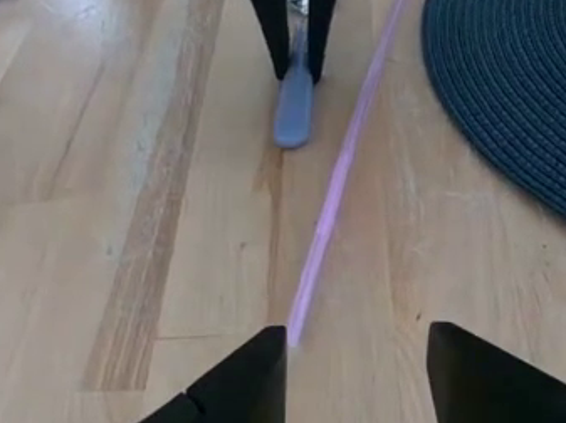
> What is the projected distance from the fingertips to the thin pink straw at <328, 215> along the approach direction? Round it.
Approximately 5 inches.
